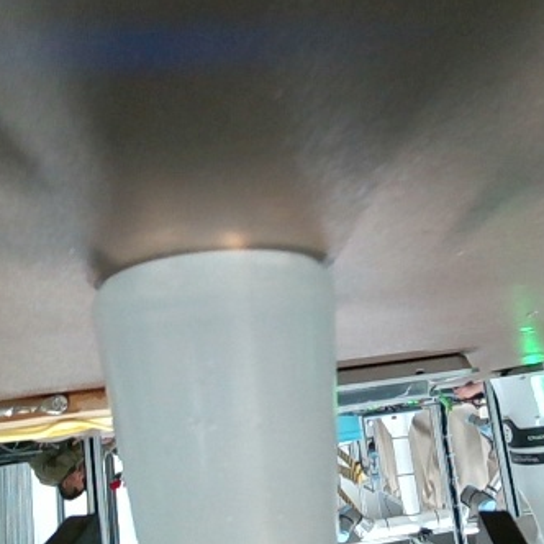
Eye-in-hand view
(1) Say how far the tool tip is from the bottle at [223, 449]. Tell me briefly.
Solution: The bottle at [223, 449] is located 2.6 cm from the end effector's fingertips.
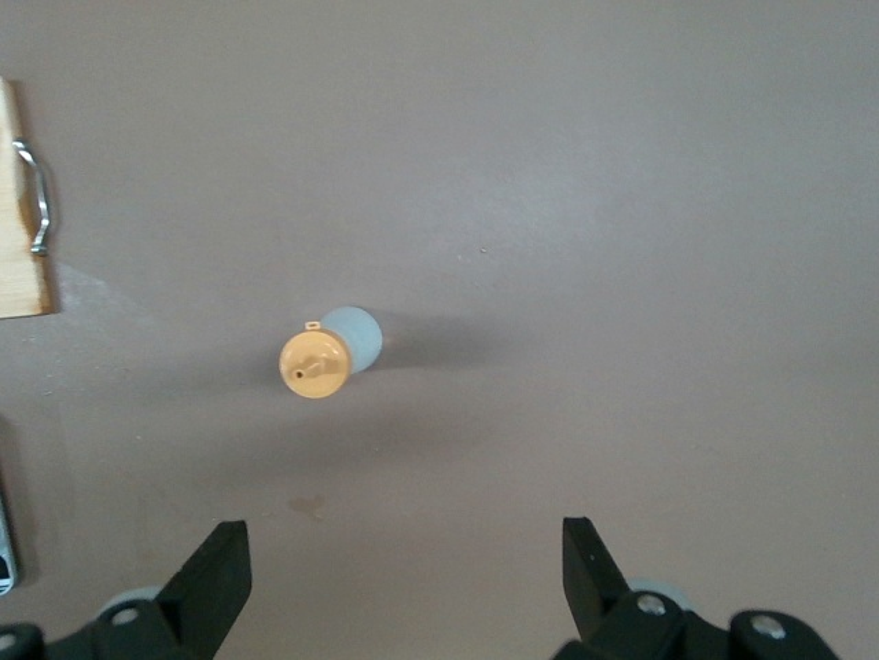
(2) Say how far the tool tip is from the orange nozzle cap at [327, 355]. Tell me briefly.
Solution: The orange nozzle cap at [327, 355] is located 26.1 cm from the end effector's fingertips.
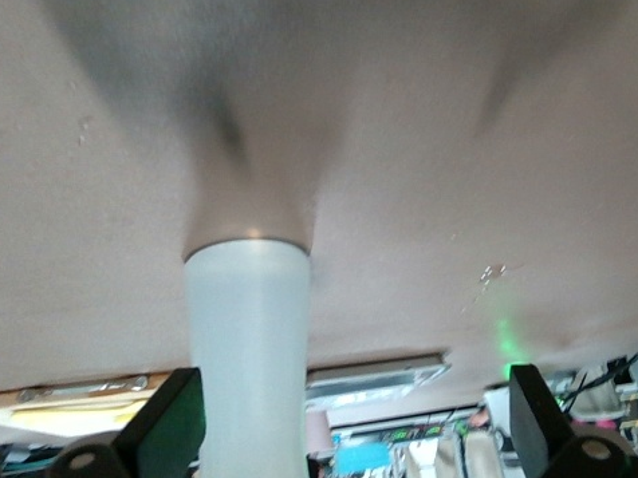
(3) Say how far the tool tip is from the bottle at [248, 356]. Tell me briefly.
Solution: The bottle at [248, 356] is located 10.9 cm from the end effector's fingertips.
